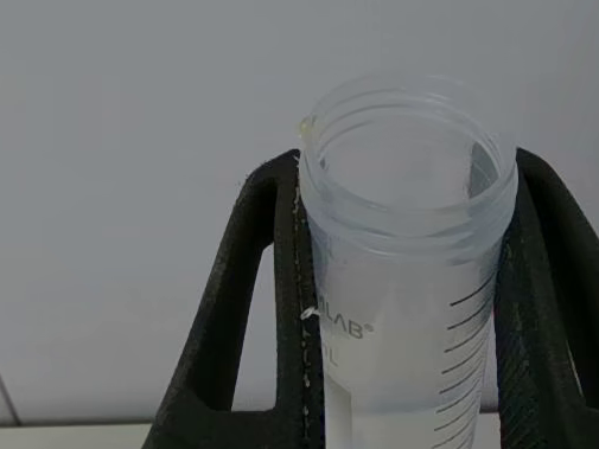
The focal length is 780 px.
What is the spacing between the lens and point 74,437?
20.55 inches

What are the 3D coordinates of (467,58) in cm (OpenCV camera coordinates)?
(8.0, -7.8, 35.9)

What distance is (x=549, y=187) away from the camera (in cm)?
15.4

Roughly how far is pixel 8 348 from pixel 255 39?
267 millimetres

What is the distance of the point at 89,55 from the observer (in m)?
0.352

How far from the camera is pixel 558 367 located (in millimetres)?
114

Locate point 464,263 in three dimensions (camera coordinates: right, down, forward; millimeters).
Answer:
(32, 7, 147)

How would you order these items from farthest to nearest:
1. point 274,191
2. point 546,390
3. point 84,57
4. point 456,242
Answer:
1. point 84,57
2. point 274,191
3. point 456,242
4. point 546,390

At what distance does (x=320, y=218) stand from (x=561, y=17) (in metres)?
0.247

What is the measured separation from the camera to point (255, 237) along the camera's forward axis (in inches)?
6.10

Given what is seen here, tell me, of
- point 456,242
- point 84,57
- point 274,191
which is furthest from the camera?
point 84,57

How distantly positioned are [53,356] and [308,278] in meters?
0.388

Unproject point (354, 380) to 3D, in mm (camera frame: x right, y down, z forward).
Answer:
(12, 34, 167)

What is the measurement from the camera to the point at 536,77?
0.367 metres

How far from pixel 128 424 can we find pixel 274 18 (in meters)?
0.312

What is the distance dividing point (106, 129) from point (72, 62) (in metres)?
0.039

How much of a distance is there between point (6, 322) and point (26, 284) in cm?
3.7

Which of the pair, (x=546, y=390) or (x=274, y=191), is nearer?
(x=546, y=390)

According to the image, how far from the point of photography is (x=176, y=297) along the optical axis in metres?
0.461

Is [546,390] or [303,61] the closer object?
[546,390]

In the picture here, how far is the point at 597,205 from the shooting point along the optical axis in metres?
0.426

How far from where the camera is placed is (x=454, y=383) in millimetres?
170
